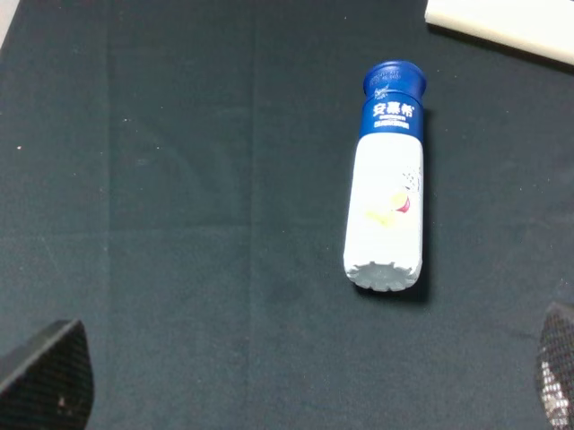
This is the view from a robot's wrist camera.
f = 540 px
(1) Can you work out the 3D position of the blue label relative to the camera? Please use x right, y down, z forward and give the numbers in cm.
Solution: (7.5, -7.3, 39.7)
(2) camera frame is x right, y down, z forward. where is the bottle, in cm?
Solution: (6.1, 1.6, 34.1)
